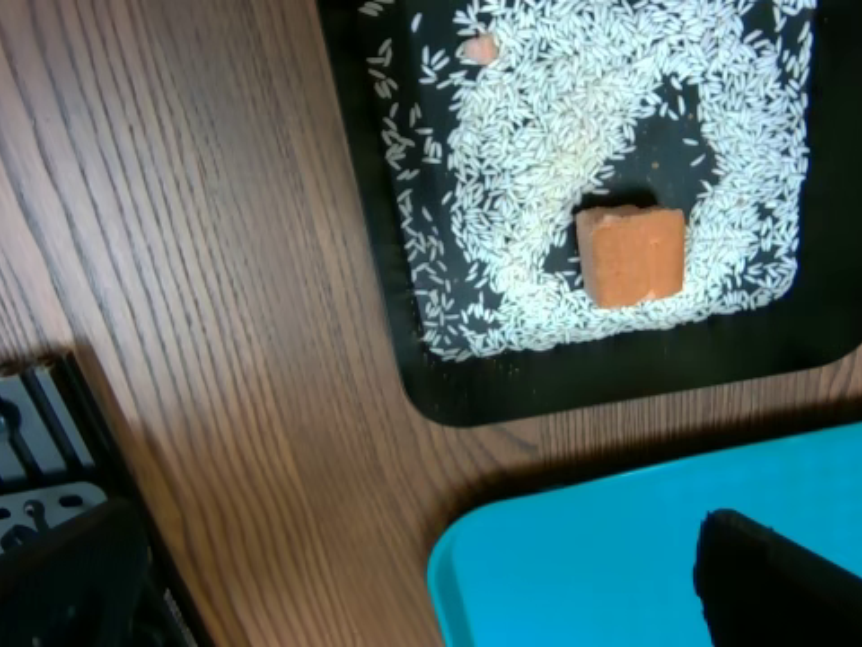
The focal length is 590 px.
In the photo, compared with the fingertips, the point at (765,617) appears lower.
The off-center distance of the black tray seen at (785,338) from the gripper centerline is 165 millimetres right.
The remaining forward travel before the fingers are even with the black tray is 162 millimetres.
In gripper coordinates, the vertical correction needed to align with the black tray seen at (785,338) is 48 millimetres down.
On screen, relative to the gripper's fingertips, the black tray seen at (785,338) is higher.
